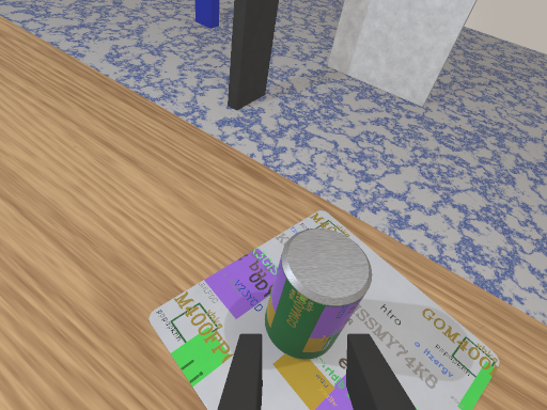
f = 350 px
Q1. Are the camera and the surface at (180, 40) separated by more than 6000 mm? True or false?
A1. False.

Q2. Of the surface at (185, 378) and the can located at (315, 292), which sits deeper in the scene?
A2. The surface at (185, 378).

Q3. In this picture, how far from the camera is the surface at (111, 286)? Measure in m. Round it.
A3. About 0.36 m.

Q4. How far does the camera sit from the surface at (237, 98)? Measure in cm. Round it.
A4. About 190 cm.

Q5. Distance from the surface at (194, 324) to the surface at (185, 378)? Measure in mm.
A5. About 49 mm.

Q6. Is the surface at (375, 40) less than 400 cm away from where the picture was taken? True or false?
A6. True.

